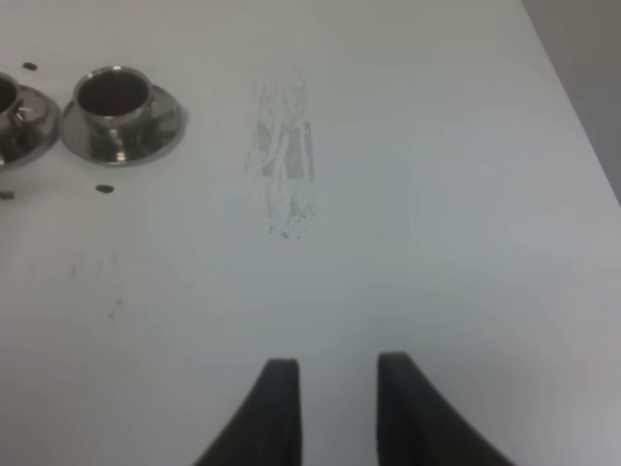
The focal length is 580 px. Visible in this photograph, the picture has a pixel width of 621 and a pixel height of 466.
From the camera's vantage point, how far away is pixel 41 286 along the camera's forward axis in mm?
391

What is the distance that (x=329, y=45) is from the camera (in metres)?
0.563

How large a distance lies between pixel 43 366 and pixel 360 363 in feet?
0.639

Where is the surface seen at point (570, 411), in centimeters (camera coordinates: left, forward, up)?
(-4.8, 10.8, -3.2)

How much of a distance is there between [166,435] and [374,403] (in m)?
0.123

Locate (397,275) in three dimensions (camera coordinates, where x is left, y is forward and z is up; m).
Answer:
(-0.063, 0.415, -0.027)

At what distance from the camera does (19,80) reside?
1.659ft

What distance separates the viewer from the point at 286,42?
0.562 metres

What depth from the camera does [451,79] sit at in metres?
0.545

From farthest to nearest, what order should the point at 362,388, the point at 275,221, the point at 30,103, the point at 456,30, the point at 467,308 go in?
the point at 456,30
the point at 30,103
the point at 275,221
the point at 467,308
the point at 362,388

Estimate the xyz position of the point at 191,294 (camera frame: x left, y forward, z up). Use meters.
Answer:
(0.079, 0.395, -0.039)

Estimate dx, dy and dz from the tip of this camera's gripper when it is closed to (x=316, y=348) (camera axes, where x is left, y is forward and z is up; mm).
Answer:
(-1, 258, -41)

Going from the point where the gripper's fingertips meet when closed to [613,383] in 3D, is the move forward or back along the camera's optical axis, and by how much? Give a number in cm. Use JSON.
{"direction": "back", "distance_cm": 2.0}

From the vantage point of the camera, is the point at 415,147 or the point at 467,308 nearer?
the point at 467,308

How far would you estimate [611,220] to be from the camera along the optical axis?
18.00 inches

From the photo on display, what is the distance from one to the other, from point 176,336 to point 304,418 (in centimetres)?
9.8

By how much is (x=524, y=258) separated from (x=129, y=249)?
285 millimetres

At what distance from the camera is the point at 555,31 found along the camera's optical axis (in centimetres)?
57.6

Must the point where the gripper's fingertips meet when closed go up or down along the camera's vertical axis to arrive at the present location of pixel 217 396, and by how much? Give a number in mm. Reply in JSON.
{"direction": "down", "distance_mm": 66}

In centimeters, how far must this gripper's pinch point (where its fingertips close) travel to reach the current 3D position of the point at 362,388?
25.3

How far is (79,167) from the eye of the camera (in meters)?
0.454

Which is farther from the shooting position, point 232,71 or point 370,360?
point 232,71

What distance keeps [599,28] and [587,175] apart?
139mm

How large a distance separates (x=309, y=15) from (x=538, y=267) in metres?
0.337

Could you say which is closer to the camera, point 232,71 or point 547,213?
point 547,213

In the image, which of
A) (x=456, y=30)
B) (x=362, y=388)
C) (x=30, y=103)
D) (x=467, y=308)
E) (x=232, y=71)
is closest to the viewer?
(x=362, y=388)

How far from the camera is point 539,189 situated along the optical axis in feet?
1.547
